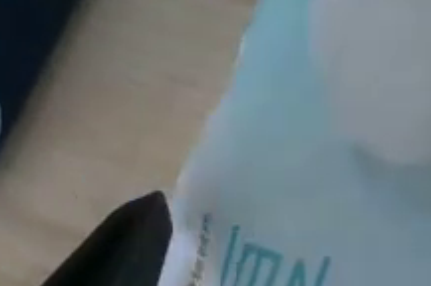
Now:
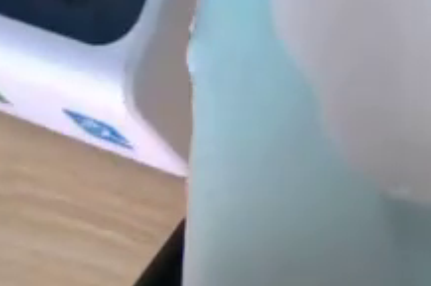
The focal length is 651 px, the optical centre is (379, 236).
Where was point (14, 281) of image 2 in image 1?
out of view
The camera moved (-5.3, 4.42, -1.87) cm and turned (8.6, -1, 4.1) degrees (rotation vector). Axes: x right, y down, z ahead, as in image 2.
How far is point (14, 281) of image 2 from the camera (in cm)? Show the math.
Match in image 1: out of view, so can't triangulate
Estimated depth ≈ 19.9 cm
